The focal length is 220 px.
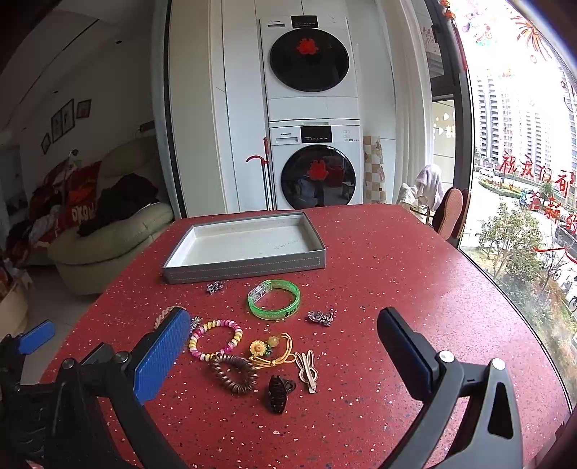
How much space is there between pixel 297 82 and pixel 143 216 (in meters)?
1.202

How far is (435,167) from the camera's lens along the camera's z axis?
0.823 m

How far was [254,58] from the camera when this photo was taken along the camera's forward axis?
1.056 m

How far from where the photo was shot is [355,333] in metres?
0.250

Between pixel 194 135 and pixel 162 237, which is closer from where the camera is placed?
pixel 162 237

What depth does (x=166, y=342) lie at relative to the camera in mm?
80

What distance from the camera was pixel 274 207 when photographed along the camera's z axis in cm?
146.9

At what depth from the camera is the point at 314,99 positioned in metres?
1.161

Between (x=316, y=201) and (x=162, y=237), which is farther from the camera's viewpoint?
(x=316, y=201)

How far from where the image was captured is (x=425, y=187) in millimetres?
854

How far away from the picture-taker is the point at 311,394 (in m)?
0.184

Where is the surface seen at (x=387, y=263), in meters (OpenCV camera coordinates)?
(0.193, 0.032, 0.377)

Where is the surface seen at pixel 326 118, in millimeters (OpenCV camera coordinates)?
(280, -803, 1215)

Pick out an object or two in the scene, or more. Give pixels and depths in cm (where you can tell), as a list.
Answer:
- shallow grey tray (245, 265): 36.7 cm
- green bangle (274, 299)

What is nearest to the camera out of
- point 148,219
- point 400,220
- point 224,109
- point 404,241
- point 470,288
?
point 470,288

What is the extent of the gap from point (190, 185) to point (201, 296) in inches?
40.07

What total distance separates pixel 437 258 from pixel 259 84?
4.601 feet

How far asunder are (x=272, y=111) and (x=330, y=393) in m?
1.437
